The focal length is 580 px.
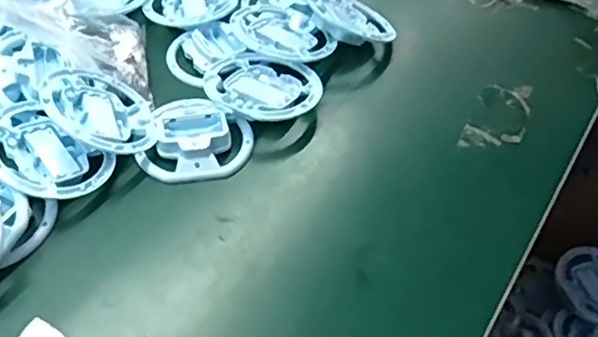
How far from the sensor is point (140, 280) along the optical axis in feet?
1.357

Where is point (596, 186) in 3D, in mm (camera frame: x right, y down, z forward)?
(395, 26, 864)

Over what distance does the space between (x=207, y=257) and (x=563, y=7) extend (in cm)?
48.7

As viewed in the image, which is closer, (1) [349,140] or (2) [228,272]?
(2) [228,272]

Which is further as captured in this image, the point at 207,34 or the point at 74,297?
the point at 207,34

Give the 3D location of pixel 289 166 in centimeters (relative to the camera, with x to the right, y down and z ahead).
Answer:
(-1.0, -0.2, 50.6)

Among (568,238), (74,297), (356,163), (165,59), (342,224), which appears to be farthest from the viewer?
(568,238)

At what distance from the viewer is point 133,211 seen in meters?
0.462

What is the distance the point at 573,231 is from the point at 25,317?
0.780m

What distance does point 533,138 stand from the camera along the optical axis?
550 mm

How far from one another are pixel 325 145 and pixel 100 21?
0.258 m

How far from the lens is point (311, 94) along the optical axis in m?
0.544

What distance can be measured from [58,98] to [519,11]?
0.505 meters

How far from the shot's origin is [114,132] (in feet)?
1.592

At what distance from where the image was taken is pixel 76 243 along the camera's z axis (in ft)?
1.436

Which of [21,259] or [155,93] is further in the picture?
[155,93]

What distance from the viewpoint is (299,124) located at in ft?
1.841

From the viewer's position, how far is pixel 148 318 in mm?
390

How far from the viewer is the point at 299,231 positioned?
1.491 feet

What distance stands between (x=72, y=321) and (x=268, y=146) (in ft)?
0.773

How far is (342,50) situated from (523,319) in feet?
1.473

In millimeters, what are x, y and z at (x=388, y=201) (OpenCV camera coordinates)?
(70, 27, 490)

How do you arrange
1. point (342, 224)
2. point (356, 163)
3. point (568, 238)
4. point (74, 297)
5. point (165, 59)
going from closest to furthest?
1. point (74, 297)
2. point (342, 224)
3. point (356, 163)
4. point (165, 59)
5. point (568, 238)
